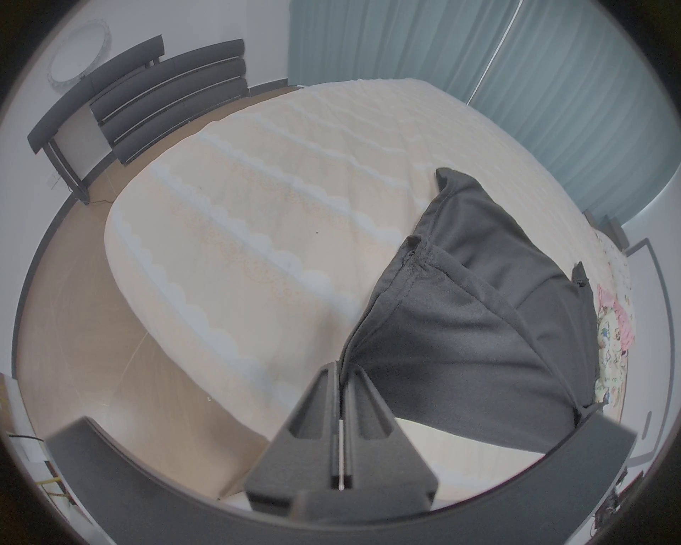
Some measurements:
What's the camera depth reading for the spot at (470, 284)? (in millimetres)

144

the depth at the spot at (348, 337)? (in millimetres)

123

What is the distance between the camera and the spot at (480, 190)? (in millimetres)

196

